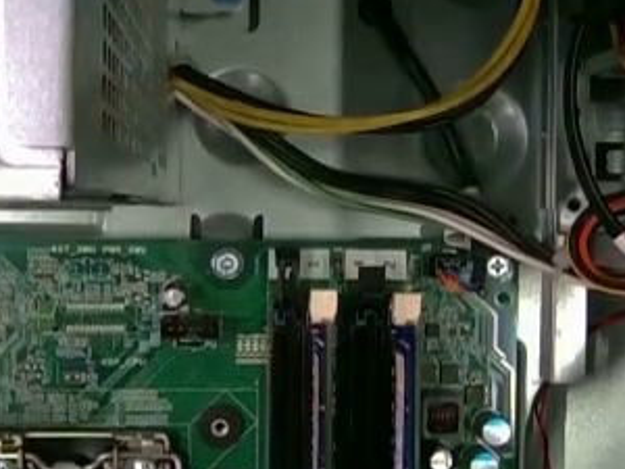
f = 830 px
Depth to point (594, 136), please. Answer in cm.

About 23.4 centimeters

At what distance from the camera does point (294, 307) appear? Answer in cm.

About 21.9 centimeters

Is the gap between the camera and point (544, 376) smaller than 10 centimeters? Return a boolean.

False

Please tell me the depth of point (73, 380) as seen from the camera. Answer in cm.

About 21.7 centimeters

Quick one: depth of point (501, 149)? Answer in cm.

About 23.6 centimeters

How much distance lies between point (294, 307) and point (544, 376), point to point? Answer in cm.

About 7.6 centimeters

